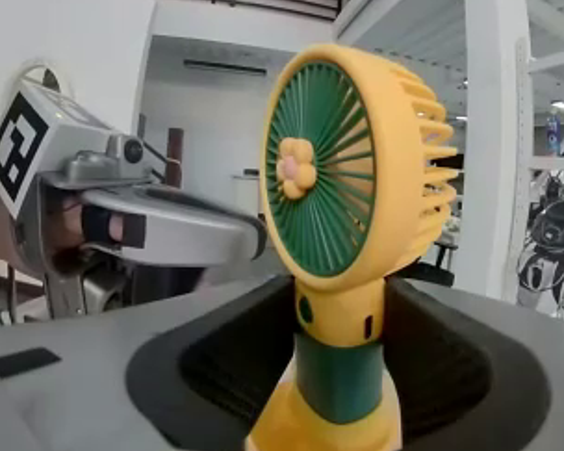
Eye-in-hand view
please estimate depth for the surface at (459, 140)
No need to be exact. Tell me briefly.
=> 16 ft.
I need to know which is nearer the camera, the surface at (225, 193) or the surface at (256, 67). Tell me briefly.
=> The surface at (256, 67), it seems.
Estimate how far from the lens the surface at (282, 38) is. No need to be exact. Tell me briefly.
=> Maybe 9 ft.
